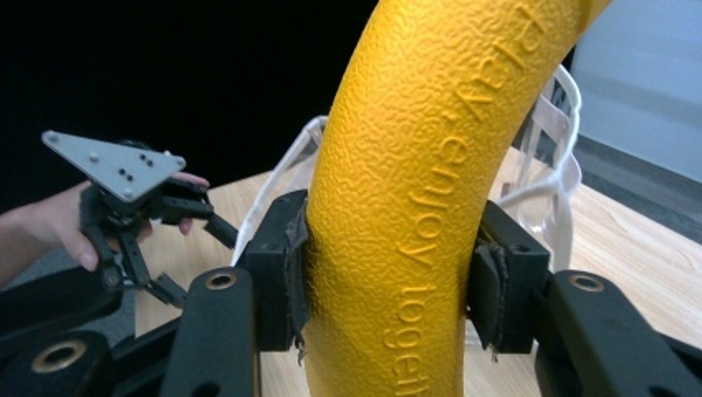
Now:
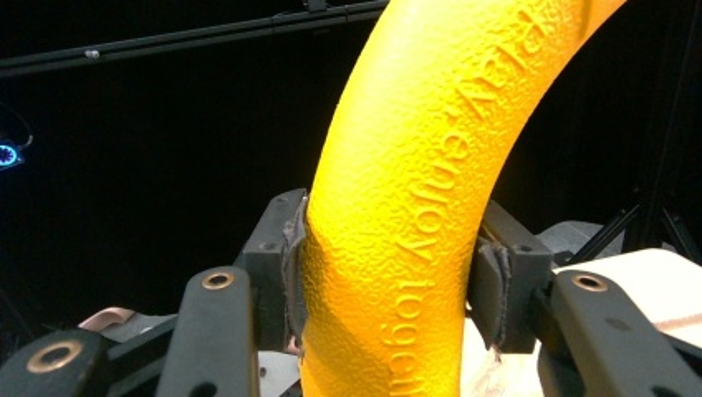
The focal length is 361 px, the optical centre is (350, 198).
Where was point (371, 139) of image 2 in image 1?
moved
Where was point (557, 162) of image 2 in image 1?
hidden
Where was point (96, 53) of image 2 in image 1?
out of view
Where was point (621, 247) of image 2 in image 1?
hidden
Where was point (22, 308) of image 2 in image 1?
out of view
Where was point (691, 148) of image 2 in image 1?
hidden
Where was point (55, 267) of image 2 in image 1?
out of view
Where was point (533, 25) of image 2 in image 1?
moved
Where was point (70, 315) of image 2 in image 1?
out of view
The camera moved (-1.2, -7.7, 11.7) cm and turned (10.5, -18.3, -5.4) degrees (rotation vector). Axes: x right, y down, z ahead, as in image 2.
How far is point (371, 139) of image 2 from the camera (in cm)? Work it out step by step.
Match in image 1: it moved, so can't triangulate
Depth: about 7.2 cm
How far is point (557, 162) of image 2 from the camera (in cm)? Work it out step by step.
Match in image 1: hidden, so can't triangulate
Depth: about 117.6 cm
